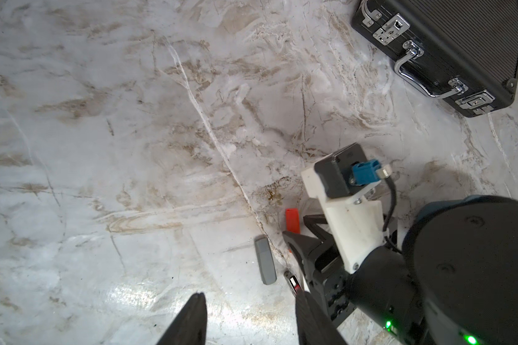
The horizontal offset in the image from the tool tip to the black briefcase is 28.5 centimetres to the right.
For the fingertips to be even with the black briefcase, the arm must advance 29.4 centimetres.
In this camera frame, the fingers aim at the black briefcase once they move up.
